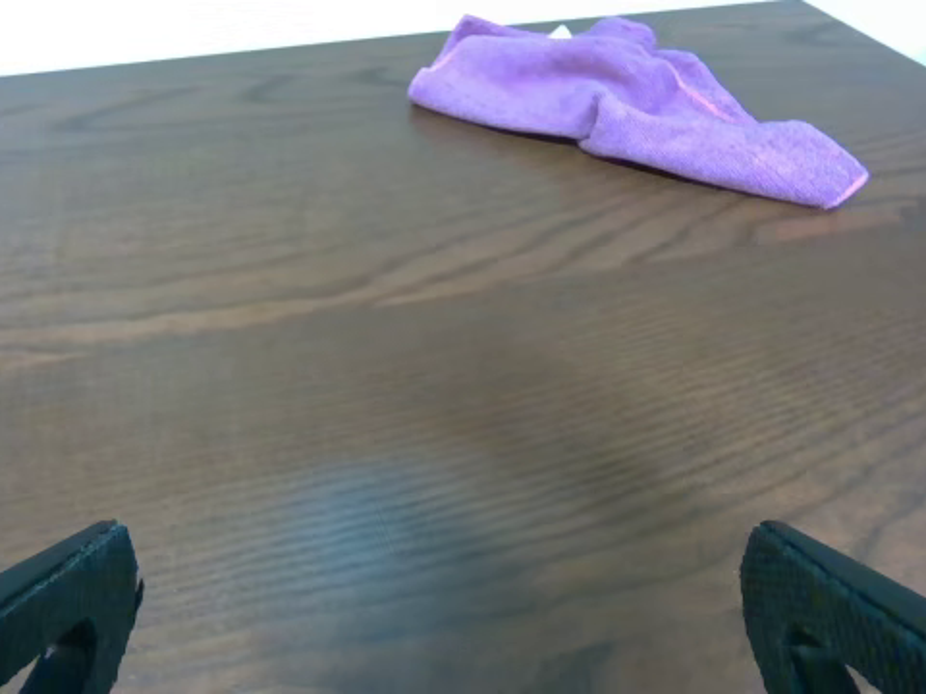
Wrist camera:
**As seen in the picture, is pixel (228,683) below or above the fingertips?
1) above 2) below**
2

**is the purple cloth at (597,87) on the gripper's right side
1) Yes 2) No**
1

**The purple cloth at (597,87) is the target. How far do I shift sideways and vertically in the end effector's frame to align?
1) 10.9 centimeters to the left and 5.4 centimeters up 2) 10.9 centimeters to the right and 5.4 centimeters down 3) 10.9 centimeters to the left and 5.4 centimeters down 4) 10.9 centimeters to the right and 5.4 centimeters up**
4

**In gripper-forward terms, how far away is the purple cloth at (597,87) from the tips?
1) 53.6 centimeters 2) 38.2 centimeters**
2

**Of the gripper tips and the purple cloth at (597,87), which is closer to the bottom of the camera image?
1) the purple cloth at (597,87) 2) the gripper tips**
2

